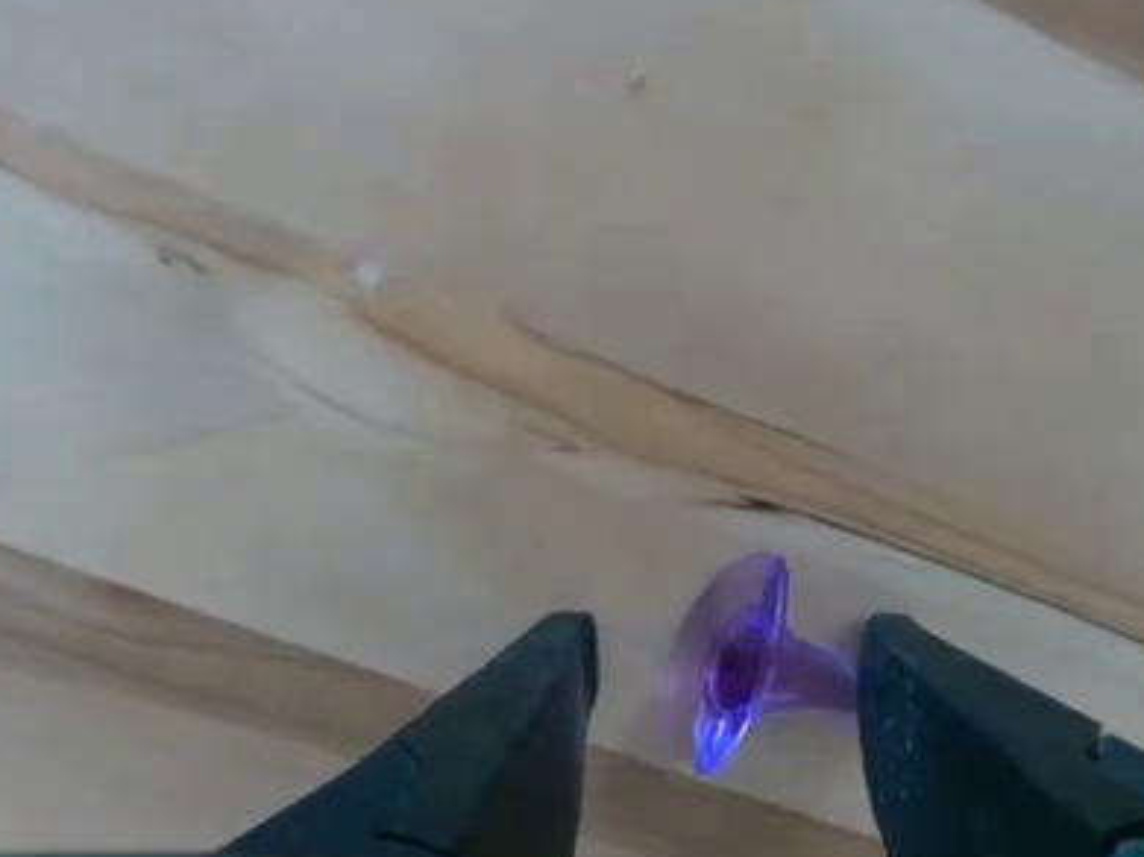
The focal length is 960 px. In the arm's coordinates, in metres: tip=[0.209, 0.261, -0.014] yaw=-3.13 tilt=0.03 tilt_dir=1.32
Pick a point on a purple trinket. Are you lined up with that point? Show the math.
Purple trinket: pixel (734, 661)
Going straight down, the gripper lands at: (729, 652)
Gap right in the image ≈ 0.001 m
Gap up in the image ≈ -0.001 m
Image right, in the arm's axes = (cos(yaw), sin(yaw)) = (cos(-3.13), sin(-3.13)) = (-1.000, -0.012)
Image up, in the arm's axes = (-sin(yaw), cos(yaw)) = (0.012, -1.000)
Move = gap right * image right + gap up * image up = 0.001 * (-1.000, -0.012) + (-0.001) * (0.012, -1.000) = (-0.001, 0.001) m
Goal = tip + move = (0.209, 0.261) + (-0.001, 0.001) = (0.208, 0.262) m
Distance to move = sqrt((-0.001)^2 + 0.001^2) = 0.001 m
Lined up (within 0.02 m)? 0.001 < 0.02, so yes
